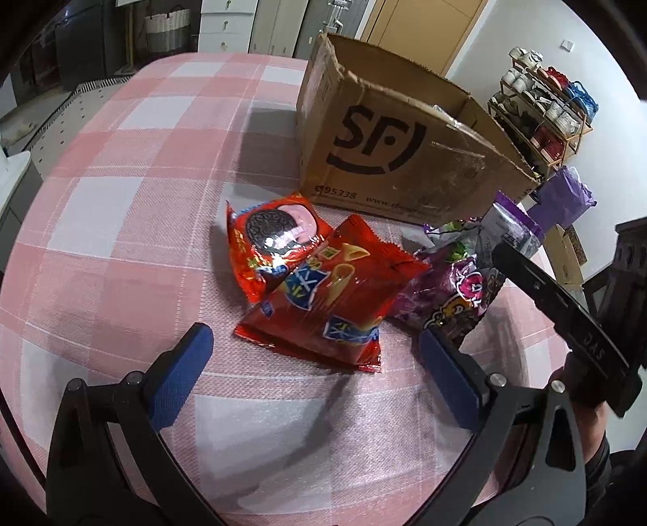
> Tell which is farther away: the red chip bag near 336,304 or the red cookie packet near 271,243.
the red cookie packet
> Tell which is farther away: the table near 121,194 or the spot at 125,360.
the table near 121,194
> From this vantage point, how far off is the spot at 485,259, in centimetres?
13.7 cm
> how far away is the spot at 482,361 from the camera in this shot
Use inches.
6.6 in
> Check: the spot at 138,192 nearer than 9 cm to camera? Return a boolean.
false
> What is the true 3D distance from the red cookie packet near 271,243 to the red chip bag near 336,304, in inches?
2.1 in
